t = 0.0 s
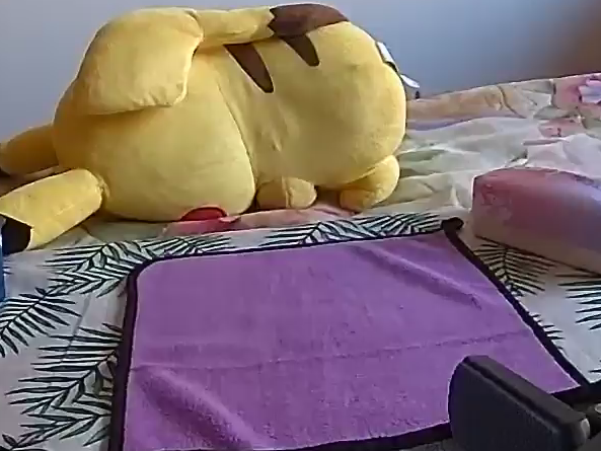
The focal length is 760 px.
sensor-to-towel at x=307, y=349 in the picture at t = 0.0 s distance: 48.4cm
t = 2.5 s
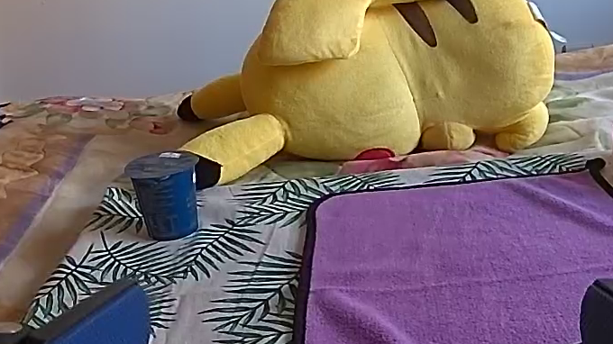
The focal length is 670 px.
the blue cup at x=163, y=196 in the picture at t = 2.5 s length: 7.8cm
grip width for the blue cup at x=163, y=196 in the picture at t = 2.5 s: 5.5cm
